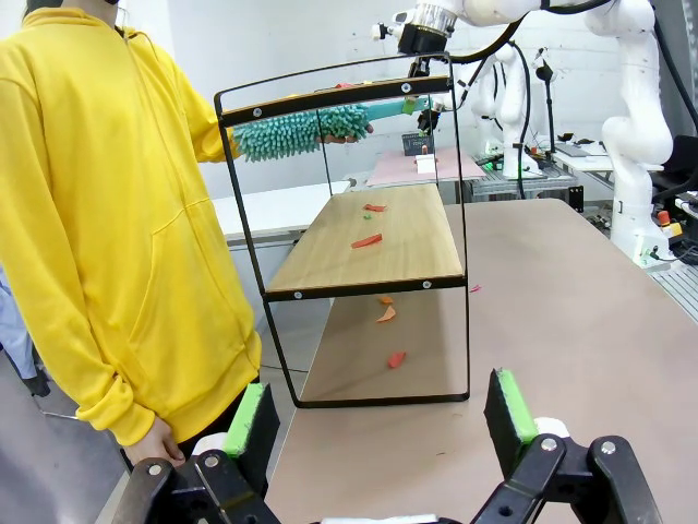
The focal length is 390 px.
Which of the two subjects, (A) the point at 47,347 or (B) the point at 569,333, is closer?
(A) the point at 47,347

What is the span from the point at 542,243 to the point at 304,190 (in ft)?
3.611

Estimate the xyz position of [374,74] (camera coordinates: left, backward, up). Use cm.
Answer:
(-14.9, -309.8, 179.7)

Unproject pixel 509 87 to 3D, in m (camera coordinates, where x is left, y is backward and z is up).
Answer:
(-0.759, -1.700, 0.966)

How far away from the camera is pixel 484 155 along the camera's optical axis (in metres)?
2.397

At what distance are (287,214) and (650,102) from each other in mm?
1149

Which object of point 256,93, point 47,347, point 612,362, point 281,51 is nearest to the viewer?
point 47,347

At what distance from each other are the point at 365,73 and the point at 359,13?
56.1cm

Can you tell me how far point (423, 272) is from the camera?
14.91 inches

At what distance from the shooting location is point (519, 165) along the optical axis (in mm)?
1802

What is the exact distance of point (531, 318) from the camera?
546mm

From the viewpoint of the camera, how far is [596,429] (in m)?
0.343

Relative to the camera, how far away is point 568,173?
76.17 inches

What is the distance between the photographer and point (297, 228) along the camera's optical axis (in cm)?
117.5

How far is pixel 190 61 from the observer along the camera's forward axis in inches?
68.02

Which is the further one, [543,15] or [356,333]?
[543,15]

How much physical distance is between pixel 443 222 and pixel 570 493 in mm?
438

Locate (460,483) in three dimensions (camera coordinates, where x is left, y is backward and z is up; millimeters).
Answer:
(-97, -327, -188)

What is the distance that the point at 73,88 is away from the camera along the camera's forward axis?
0.334 m

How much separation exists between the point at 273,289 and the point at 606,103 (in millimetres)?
3882

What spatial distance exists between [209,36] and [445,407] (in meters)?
2.393

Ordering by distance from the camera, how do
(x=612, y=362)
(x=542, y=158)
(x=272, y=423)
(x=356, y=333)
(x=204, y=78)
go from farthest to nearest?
(x=542, y=158) → (x=204, y=78) → (x=356, y=333) → (x=612, y=362) → (x=272, y=423)

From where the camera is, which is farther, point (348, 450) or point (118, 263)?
point (118, 263)
